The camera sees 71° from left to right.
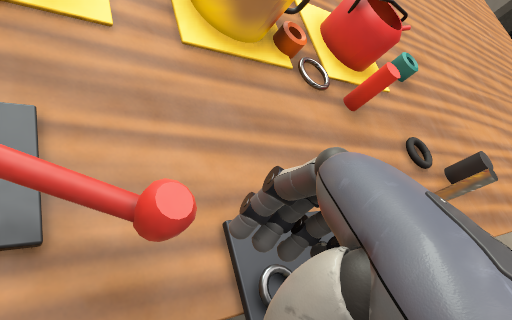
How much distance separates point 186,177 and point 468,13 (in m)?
1.54

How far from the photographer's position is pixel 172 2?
395mm

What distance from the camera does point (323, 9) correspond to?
628 mm

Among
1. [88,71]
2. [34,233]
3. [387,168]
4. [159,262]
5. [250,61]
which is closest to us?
[387,168]

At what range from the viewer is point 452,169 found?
1.911ft

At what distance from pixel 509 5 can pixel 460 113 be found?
585.3 centimetres

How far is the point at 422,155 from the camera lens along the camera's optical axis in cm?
57.7

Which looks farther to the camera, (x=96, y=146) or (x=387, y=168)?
(x=96, y=146)

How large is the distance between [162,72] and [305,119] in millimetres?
183

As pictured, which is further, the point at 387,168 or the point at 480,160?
the point at 480,160

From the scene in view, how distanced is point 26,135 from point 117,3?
7.11 inches

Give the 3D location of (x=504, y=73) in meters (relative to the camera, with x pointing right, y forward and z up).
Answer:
(0.872, 1.252, 0.304)

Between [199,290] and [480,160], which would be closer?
[199,290]

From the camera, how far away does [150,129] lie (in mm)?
304

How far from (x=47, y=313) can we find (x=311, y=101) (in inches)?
14.33

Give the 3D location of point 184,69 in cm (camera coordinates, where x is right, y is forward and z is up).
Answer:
(-7.2, 36.1, 9.2)

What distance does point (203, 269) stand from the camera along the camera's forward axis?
27.1 cm

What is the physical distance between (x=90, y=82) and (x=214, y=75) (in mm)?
131

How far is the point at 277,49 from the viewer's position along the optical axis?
47.0cm

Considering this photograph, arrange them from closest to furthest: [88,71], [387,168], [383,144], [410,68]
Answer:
[387,168]
[88,71]
[383,144]
[410,68]

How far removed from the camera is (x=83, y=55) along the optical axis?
0.30m

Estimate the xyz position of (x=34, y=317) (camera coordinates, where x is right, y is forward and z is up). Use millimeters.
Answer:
(-125, 200, -89)

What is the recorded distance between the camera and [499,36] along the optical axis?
1.57m
